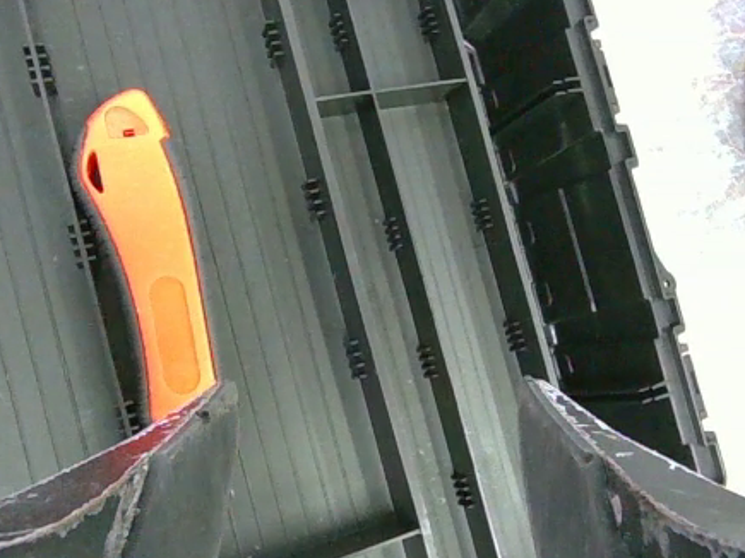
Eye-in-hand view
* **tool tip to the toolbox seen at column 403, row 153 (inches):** 9.3
